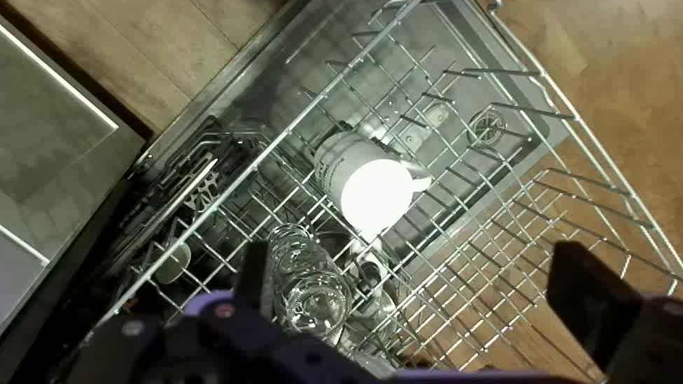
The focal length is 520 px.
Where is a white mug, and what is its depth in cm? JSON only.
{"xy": [365, 179], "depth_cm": 51.7}
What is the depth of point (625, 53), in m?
1.251
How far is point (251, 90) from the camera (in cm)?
96.6
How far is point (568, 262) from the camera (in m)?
0.150
